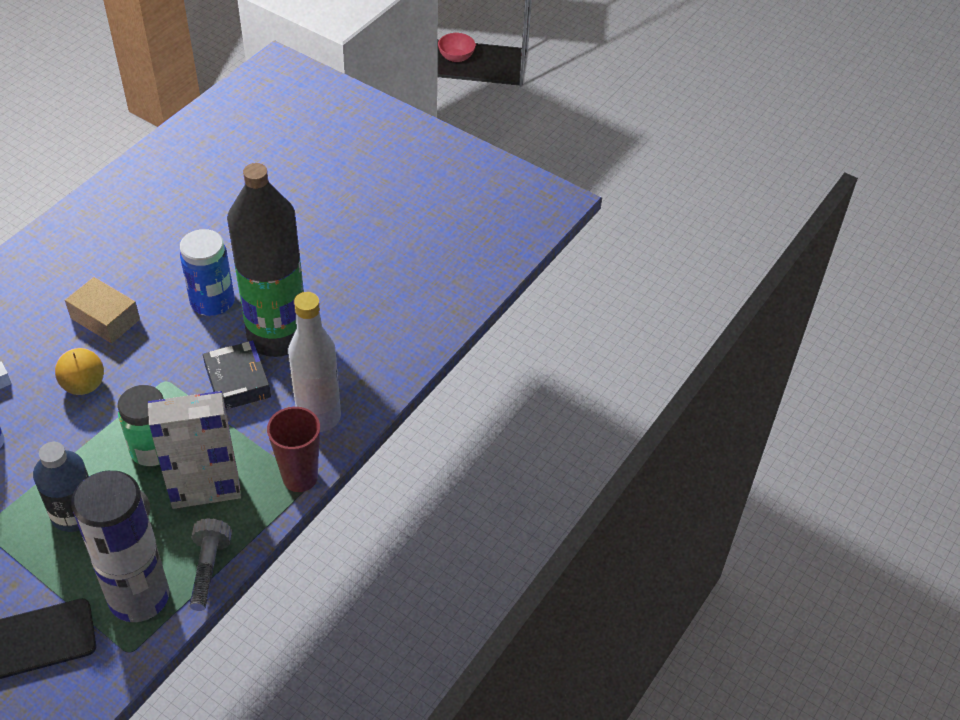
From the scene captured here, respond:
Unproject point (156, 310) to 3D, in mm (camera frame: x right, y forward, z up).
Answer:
(-469, 1872, 72)

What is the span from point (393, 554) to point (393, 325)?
0.844 metres

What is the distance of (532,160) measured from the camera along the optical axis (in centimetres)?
334.9

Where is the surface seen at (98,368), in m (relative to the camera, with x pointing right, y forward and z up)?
(-0.516, 1.746, -0.012)

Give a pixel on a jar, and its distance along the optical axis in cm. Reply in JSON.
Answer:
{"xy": [206, 272], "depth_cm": 179.2}

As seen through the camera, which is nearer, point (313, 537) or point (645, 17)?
point (313, 537)

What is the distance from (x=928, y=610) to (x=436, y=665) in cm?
97.6

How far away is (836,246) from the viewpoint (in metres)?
3.182

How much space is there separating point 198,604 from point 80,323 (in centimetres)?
52.1

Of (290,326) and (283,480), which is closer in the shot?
(283,480)

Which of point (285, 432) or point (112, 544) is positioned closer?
point (112, 544)

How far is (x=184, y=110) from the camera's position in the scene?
7.074 ft

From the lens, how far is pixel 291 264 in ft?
5.596

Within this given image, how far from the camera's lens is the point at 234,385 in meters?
1.752

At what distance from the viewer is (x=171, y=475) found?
1.600 metres

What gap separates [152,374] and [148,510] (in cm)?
25.0

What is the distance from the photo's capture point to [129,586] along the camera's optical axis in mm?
1483

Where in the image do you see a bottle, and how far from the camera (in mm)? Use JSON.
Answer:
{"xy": [59, 483], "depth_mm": 1557}

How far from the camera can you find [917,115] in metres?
3.514
